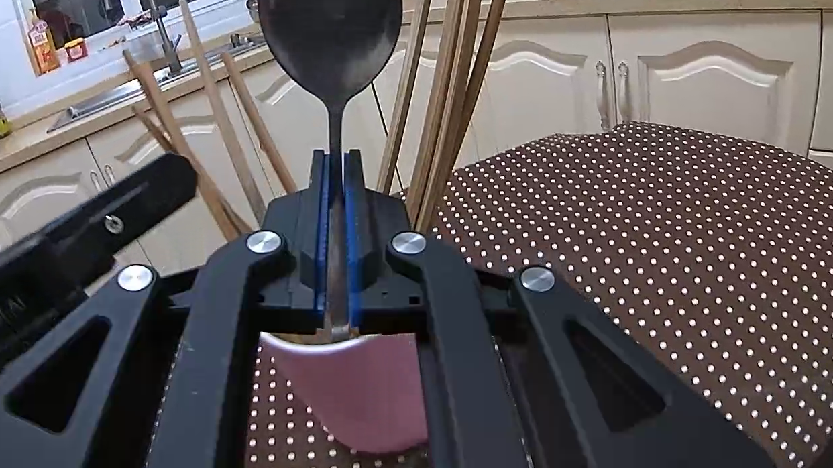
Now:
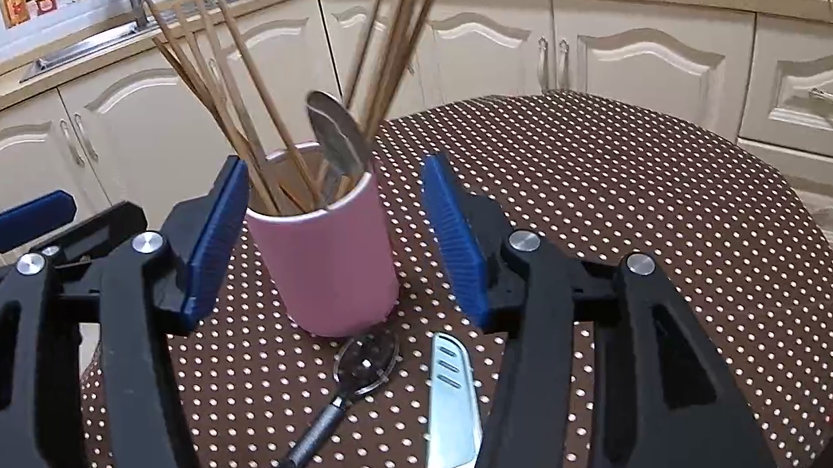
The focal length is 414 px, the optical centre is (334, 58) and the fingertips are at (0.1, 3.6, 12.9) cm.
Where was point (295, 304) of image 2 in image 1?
[330, 419]
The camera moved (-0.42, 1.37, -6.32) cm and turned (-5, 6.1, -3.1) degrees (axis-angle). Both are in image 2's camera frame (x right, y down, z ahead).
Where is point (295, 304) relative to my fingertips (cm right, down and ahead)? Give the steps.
In image 1: (330, 419)
Lens distortion: too large to triangulate
Estimated depth ~ 21.9 cm
Right of the camera ~ -2.4 cm
Down from the camera ~ 15.0 cm
Offset = (right, down, depth) - fingertips = (-2.4, 15.0, 21.9) - (0.1, 3.6, 12.9) = (-2.5, 11.4, 9.0) cm
Is that point where the fingertips would close? no
